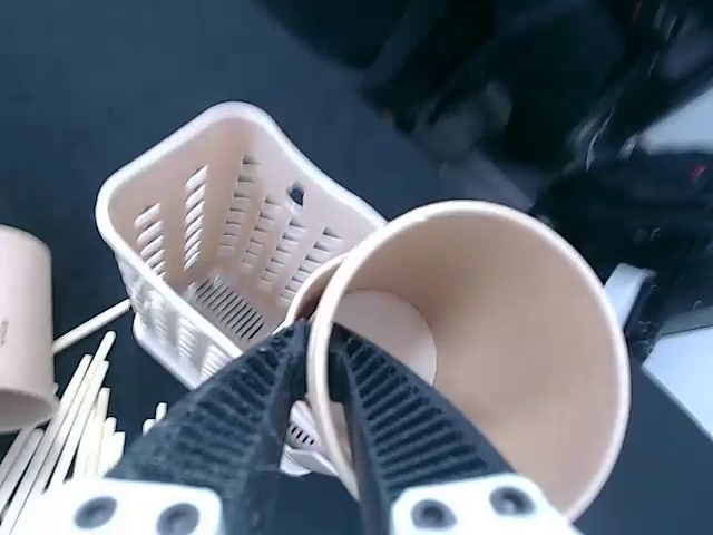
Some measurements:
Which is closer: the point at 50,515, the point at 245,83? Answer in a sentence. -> The point at 50,515 is closer to the camera.
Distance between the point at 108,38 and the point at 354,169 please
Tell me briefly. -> 19.8 centimetres
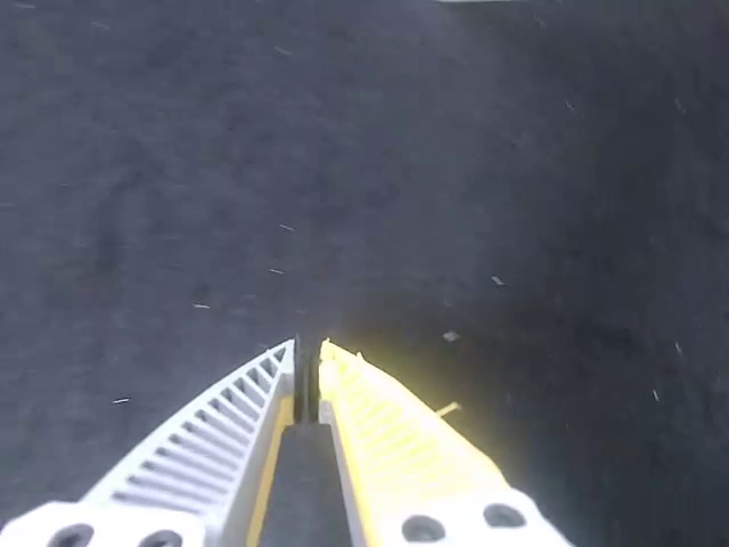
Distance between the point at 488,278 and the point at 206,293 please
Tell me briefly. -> 9.0 centimetres
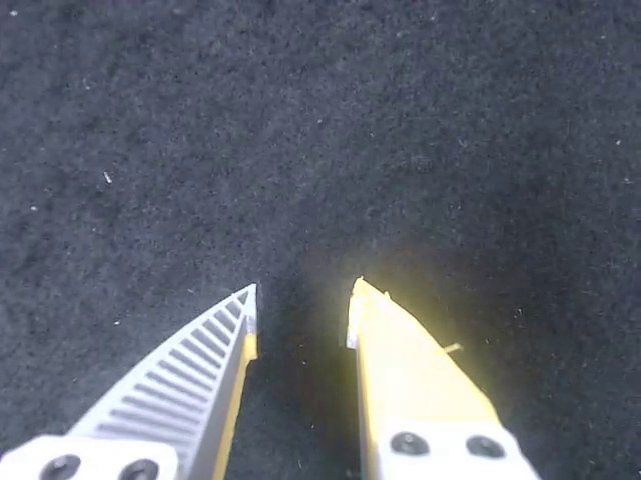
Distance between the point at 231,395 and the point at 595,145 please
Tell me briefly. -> 13.8 centimetres
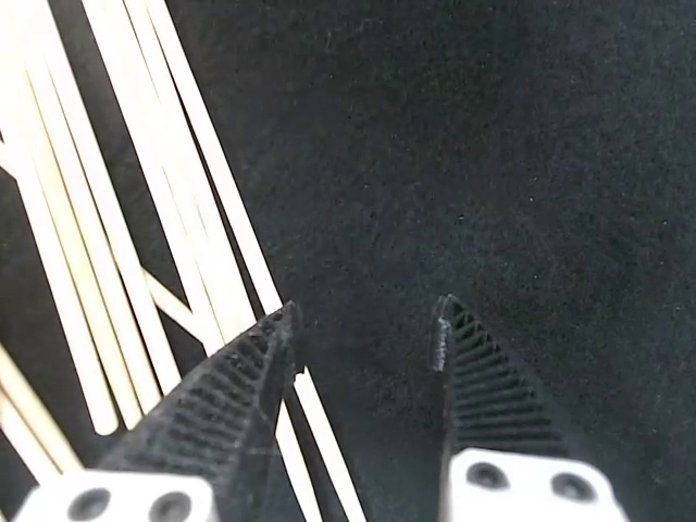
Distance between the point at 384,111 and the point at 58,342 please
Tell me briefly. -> 12.5 centimetres
